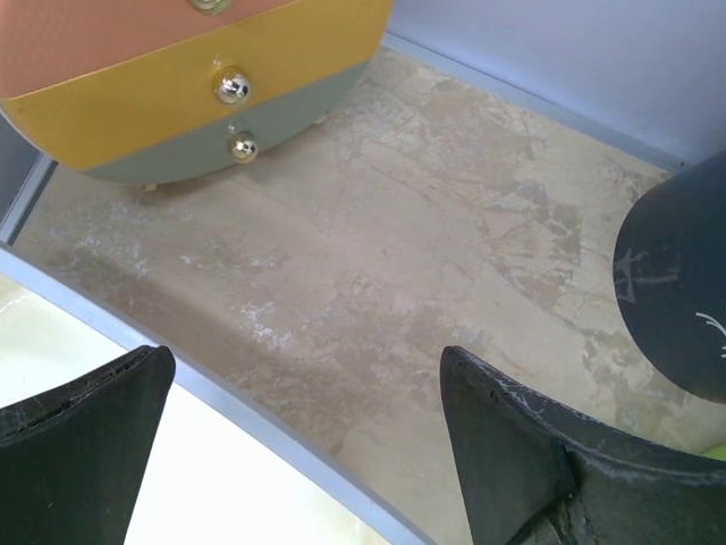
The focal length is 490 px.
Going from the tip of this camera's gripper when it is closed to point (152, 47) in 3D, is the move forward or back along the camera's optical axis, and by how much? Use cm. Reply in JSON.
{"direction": "forward", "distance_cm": 8.6}

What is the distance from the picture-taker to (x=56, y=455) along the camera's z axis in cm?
8.1

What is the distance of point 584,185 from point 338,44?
28.4cm

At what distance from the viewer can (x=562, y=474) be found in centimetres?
7.5

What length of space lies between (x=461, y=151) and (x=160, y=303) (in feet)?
0.97

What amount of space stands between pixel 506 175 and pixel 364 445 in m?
0.27

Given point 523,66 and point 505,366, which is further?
point 523,66

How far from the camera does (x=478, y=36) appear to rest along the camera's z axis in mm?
461

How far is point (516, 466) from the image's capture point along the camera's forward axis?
9.2 cm

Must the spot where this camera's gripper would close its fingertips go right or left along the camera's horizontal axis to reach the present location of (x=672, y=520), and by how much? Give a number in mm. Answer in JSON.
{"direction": "right", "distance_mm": 51}

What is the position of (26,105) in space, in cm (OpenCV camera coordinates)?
(-16.5, -8.2, 22.6)

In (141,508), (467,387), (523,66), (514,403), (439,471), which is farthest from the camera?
(523,66)

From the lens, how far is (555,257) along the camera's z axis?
0.45 meters

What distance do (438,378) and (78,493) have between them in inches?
13.60

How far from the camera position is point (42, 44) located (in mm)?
203

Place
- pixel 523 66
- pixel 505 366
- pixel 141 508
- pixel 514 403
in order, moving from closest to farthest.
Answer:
1. pixel 514 403
2. pixel 141 508
3. pixel 505 366
4. pixel 523 66

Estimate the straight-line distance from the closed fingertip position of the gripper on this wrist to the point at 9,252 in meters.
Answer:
0.14

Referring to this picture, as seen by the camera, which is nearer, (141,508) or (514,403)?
(514,403)

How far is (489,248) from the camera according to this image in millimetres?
443

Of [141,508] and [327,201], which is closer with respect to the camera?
[141,508]

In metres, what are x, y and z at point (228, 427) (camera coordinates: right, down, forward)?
(-0.105, 0.120, 0.371)

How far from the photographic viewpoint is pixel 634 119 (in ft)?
1.62

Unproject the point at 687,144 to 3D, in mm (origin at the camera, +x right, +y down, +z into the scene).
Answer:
(316, -125, 499)

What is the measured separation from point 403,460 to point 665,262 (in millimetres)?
259

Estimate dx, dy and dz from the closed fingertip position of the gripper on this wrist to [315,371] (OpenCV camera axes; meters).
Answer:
(-0.021, 0.055, 0.247)

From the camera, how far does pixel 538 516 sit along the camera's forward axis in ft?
0.28
